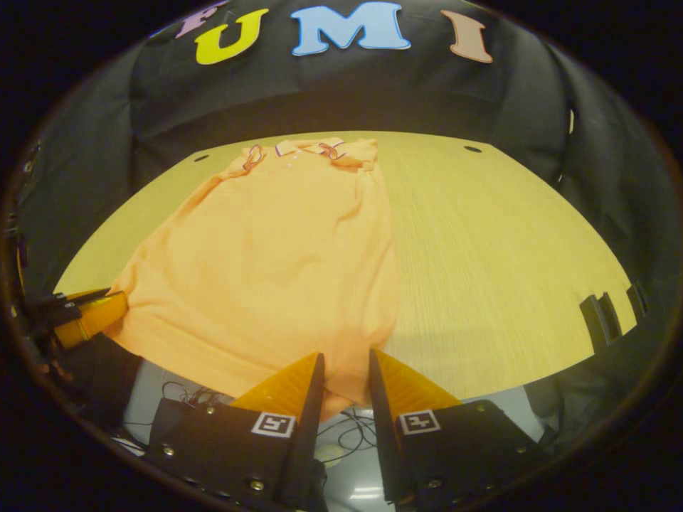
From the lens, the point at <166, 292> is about 0.185 m away.
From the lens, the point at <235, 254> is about 0.227 m away.
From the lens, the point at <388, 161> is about 0.407 m away.
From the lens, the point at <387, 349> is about 0.149 m away.
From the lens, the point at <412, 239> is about 0.235 m away.
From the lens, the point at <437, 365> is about 0.135 m away.
